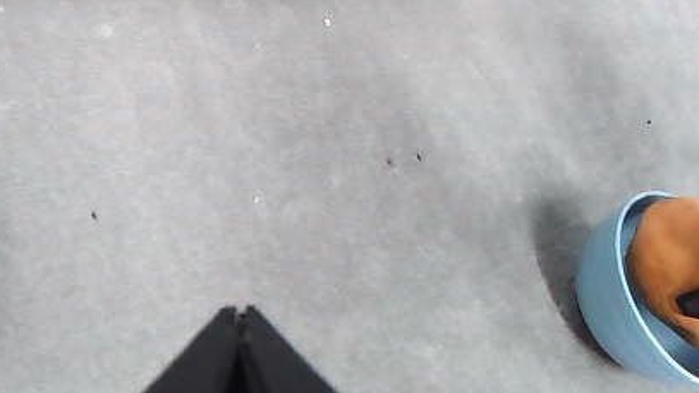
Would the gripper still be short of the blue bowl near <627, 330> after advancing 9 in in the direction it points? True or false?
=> True.
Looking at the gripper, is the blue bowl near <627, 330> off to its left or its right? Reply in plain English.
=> Measured against the claw, the blue bowl near <627, 330> lies right.
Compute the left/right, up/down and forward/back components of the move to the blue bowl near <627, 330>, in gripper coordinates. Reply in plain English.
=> The fingertips will meet the blue bowl near <627, 330> after a gripper-frame move of 8.6 in right, 6.5 in down and 10.9 in forward.
